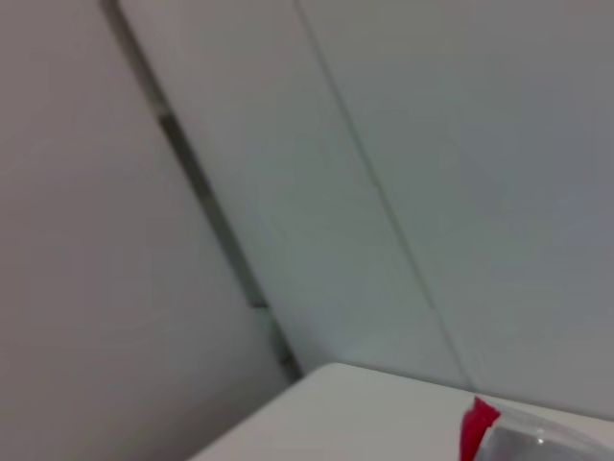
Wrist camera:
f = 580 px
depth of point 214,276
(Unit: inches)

Approximately 38.3 in.

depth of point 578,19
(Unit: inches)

Approximately 13.6 in.

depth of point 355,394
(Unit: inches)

Approximately 29.3 in.

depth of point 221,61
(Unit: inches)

Approximately 28.8 in.

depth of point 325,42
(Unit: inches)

Approximately 21.7 in.

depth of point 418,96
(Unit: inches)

Approximately 19.0 in.

